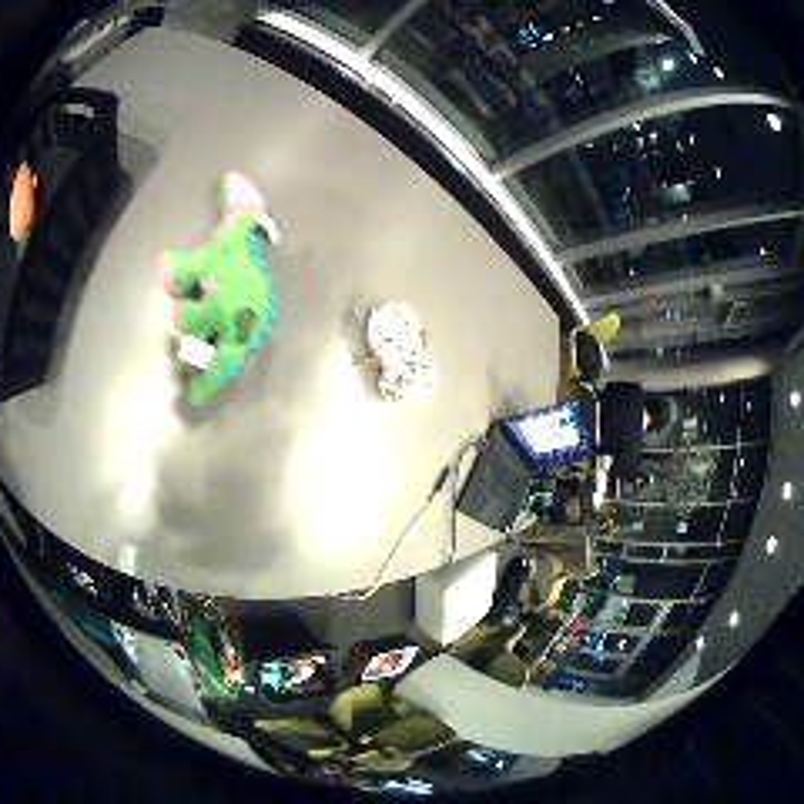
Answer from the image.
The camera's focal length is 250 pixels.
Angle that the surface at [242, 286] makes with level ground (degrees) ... 16
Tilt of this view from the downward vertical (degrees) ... 39
